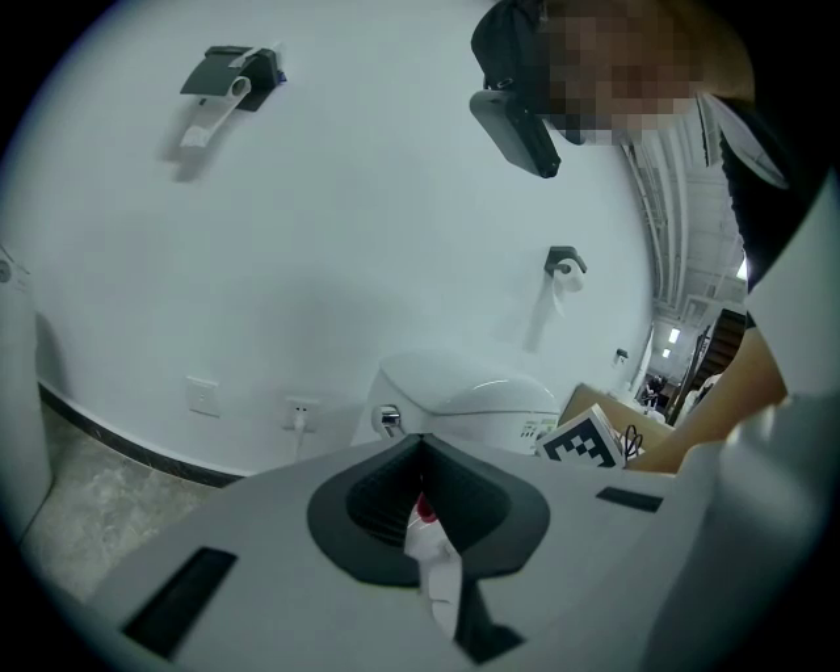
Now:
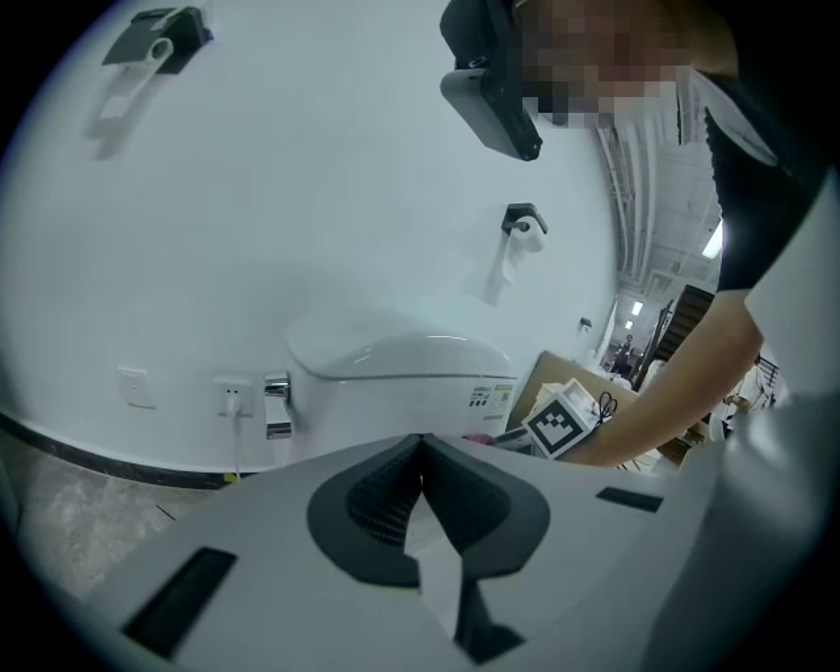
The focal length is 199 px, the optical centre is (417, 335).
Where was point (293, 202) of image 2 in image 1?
[371, 250]
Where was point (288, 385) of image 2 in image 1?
[398, 416]
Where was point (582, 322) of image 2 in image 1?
[618, 353]
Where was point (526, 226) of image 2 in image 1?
[568, 268]
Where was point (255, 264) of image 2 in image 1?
[336, 302]
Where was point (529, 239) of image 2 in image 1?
[570, 280]
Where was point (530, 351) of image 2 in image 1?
[568, 384]
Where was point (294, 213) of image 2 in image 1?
[372, 260]
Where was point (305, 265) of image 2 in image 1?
[379, 306]
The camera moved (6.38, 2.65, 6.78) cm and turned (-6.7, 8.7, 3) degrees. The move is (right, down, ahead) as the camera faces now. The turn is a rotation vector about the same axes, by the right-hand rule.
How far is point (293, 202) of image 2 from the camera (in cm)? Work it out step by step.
In image 1: (371, 250)
Lens distortion: too large to triangulate
Estimated depth ≈ 29.9 cm
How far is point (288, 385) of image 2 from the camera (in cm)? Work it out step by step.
In image 1: (398, 416)
Lens distortion: too large to triangulate
Estimated depth ≈ 15.7 cm
